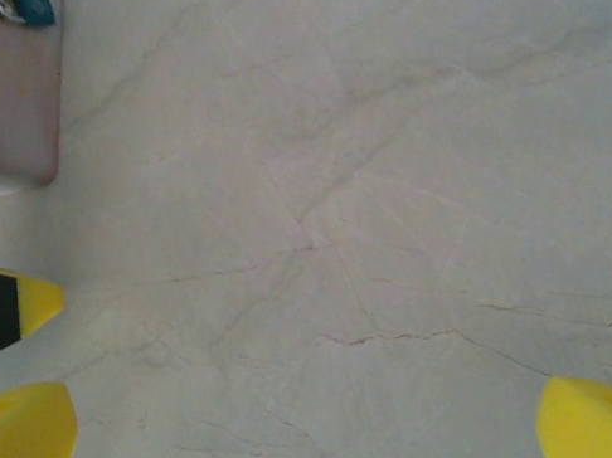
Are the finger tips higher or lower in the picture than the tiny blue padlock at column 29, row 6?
In the picture, the finger tips appear lower than the tiny blue padlock at column 29, row 6.

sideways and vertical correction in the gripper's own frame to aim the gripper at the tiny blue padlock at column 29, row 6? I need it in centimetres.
Move 20.4 cm to the left and 5.3 cm up.

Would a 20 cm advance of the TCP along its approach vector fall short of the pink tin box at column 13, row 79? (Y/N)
Y

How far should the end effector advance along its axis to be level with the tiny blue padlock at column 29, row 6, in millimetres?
Close to 334 mm.

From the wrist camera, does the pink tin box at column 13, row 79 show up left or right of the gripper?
The answer is left.

